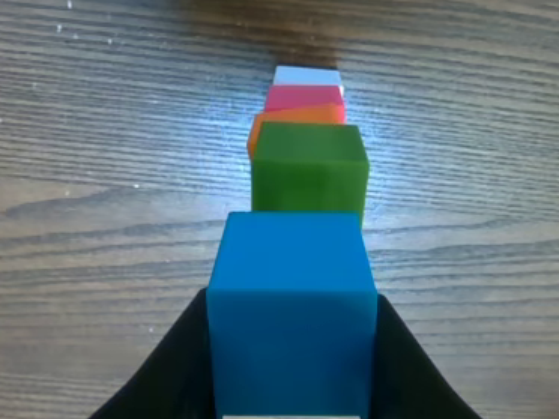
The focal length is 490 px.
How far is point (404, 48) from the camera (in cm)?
19.7
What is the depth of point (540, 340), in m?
0.253
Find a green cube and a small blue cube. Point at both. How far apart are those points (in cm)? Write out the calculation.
Green cube: at (311, 164), depth ≈ 10.3 cm
Small blue cube: at (290, 295), depth ≈ 7.6 cm
Gap across the image ≈ 2.1 cm
Depth gap = 10.3 − 7.6 = 2.7 cm
Total distance = √(gap across the image² + depth gap²) = √(2.1² + 2.7²) = 3.4 cm
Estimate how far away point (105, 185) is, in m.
0.222
